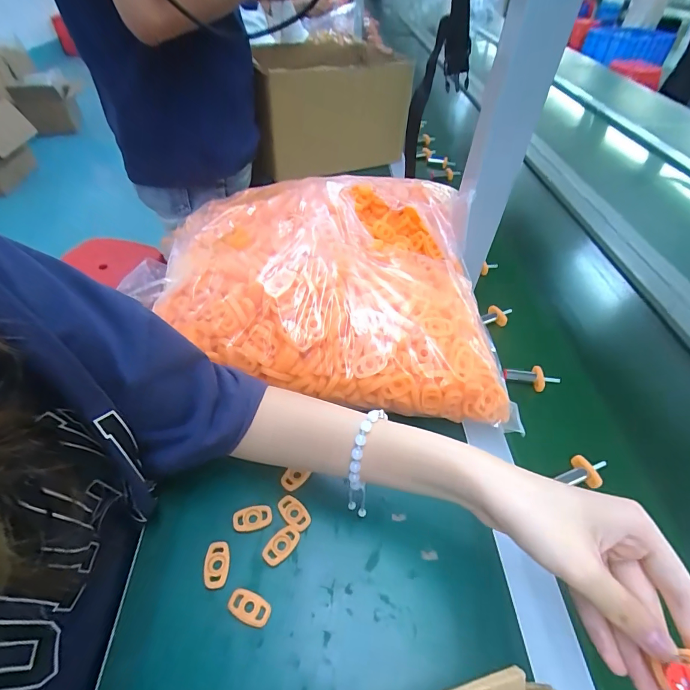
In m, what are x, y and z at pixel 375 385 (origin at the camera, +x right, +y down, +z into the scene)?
(0.029, 0.037, 0.358)

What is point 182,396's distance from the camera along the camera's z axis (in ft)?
0.887

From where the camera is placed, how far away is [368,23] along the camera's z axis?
1.470 meters

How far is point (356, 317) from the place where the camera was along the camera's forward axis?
14.00 inches

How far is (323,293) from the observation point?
0.358 metres

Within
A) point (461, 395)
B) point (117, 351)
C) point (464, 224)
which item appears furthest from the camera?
point (464, 224)

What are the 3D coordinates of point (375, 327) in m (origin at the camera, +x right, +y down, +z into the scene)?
(0.028, -0.015, 0.350)

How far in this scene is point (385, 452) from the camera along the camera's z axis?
272mm

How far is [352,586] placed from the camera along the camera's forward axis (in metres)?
0.304

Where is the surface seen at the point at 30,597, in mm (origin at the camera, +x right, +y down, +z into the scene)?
(-189, 152, 232)

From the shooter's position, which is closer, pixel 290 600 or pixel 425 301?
pixel 290 600

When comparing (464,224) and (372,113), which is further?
(372,113)

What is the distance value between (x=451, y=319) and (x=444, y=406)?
0.082 meters

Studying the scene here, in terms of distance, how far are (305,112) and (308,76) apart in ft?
0.379

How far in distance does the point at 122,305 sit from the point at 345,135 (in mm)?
705

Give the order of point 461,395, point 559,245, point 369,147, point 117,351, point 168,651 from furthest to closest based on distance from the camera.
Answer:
point 559,245 > point 369,147 > point 461,395 > point 168,651 > point 117,351

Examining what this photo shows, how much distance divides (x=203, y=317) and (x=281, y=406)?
4.80 inches

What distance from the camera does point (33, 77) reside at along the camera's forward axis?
2.047m

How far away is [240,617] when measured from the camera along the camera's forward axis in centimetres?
28.6

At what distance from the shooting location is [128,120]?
1.831 ft

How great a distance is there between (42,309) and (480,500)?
0.270 meters

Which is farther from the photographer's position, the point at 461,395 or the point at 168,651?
the point at 461,395

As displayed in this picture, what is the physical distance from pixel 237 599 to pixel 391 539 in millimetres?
130
